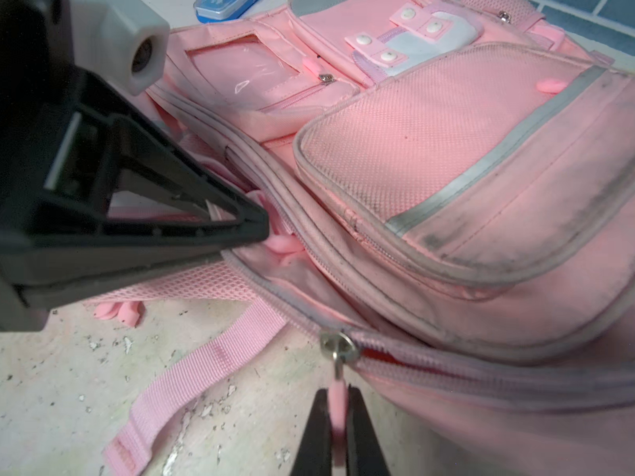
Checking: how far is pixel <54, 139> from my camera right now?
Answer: 8.7cm
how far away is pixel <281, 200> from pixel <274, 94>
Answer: 10.8cm
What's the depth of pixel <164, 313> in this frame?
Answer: 19.0cm
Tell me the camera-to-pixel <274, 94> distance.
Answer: 19.8cm
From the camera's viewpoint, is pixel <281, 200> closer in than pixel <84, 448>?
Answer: Yes
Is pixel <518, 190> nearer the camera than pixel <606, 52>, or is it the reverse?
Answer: Pixel <518, 190>
